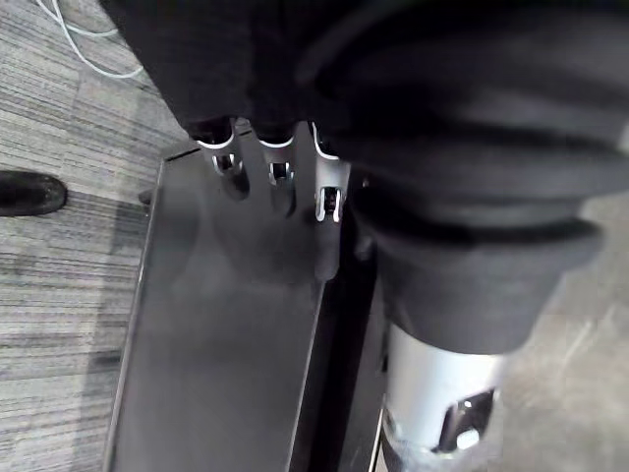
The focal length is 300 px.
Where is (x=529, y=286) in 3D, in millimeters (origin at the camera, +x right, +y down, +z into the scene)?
(37, 7, 53)

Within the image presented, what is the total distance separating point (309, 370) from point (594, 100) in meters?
0.14

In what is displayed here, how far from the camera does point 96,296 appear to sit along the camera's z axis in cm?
54.6

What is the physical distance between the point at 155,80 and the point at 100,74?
0.61 meters

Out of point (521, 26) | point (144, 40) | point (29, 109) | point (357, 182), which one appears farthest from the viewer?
point (29, 109)

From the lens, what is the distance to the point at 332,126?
60mm

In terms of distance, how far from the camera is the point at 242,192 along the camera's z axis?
0.18m

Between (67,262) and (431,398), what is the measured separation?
2.122ft

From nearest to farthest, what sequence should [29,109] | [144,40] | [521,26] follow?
[521,26] < [144,40] < [29,109]

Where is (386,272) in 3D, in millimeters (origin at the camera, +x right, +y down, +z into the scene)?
(14, 5, 66)

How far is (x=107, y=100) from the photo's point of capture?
20.13 inches

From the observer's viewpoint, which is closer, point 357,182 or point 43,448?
point 357,182

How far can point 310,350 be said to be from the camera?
0.14 meters

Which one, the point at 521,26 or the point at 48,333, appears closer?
the point at 521,26

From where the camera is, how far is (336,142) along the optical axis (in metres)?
0.06

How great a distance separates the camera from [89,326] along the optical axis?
544 millimetres

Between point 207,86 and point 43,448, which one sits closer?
point 207,86

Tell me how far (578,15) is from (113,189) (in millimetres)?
660

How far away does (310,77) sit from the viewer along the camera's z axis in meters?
0.06

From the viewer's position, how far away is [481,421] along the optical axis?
69 millimetres

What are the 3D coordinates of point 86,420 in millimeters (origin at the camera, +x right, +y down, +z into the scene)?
(-453, 327, 559)

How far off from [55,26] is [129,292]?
46.6 cm

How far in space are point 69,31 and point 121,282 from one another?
43.6 cm
